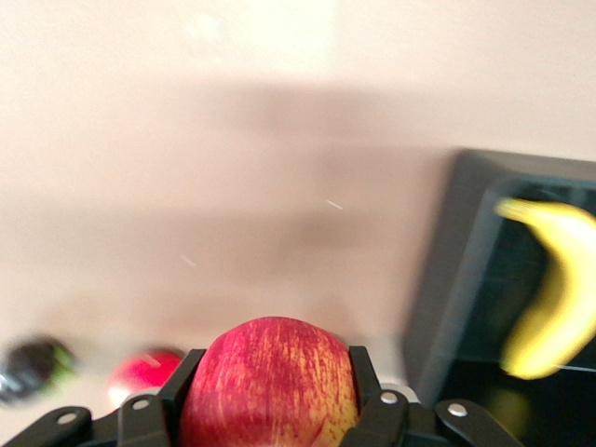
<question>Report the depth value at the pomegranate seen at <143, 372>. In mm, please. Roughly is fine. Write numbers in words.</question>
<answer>three hundred fifty-three millimetres</answer>
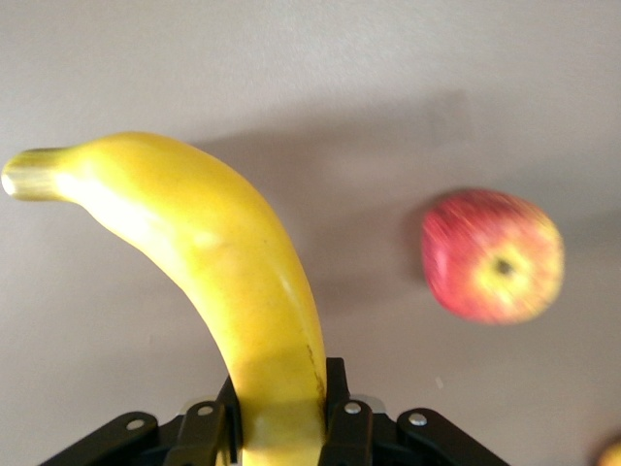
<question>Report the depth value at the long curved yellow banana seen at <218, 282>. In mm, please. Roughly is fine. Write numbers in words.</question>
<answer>one hundred thirteen millimetres</answer>
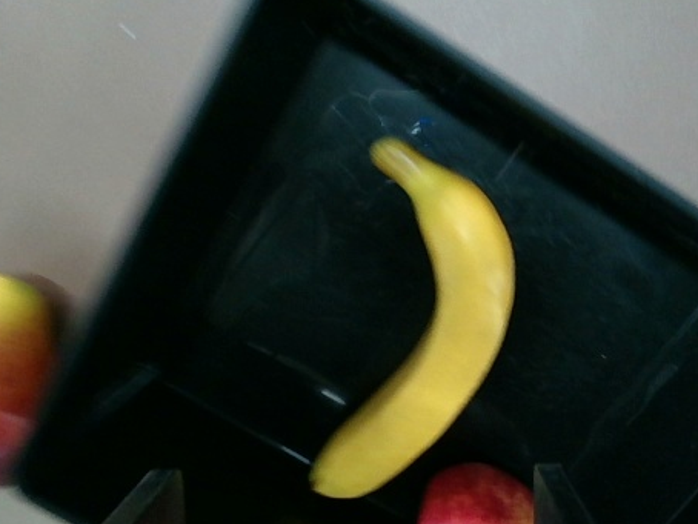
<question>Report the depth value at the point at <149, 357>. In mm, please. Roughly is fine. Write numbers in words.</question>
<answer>three hundred thirty-seven millimetres</answer>
